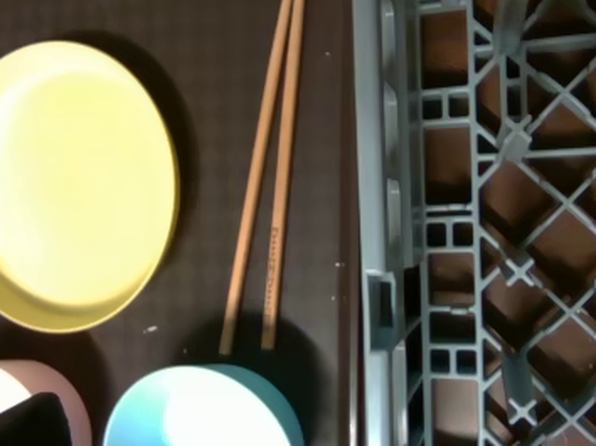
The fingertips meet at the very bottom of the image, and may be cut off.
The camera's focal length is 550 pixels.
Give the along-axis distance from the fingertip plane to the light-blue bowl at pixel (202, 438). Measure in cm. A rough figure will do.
19
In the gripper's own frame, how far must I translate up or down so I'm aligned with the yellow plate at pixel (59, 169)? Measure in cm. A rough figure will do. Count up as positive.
-4
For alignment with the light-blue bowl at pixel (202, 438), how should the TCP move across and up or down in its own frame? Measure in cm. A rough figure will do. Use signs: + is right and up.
(-8, -18)
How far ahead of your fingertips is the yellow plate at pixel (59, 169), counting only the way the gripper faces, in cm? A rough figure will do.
28
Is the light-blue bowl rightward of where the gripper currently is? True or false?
False.
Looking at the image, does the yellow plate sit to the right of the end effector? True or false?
False.
